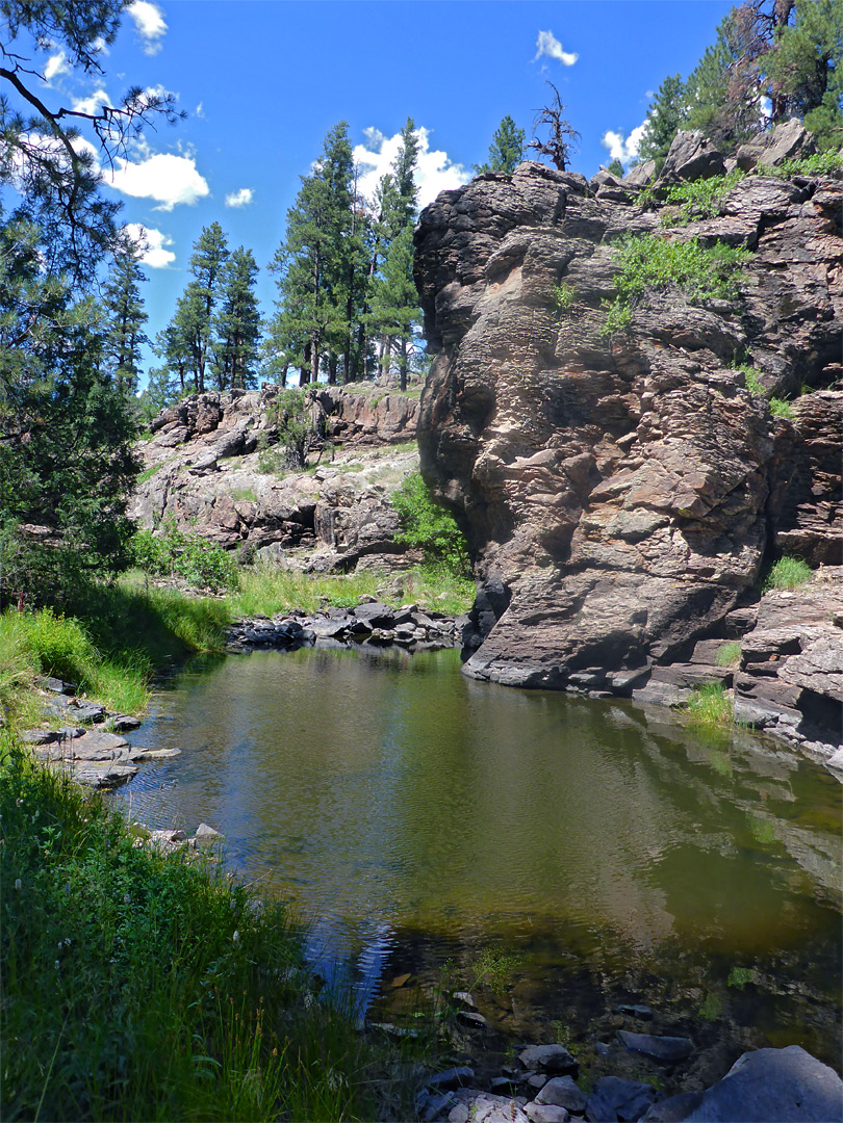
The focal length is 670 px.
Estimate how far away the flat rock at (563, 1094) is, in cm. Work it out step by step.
Endpoints: (534, 1098), (585, 1098)
True span: about 23.7 cm
Span in the image = 585 - 534 = 51 px
Distance = focal length * true span / span in the image = 670 * 23.7 / 51 = 311.4 cm
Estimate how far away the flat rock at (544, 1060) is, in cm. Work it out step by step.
Endpoints: (519, 1059), (573, 1058)
True span: about 28.0 cm
Span in the image = sqrt((573 - 519)^2 + (1059 - 1058)^2) = 54 px
Distance = focal length * true span / span in the image = 670 * 28.0 / 54 = 347.4 cm
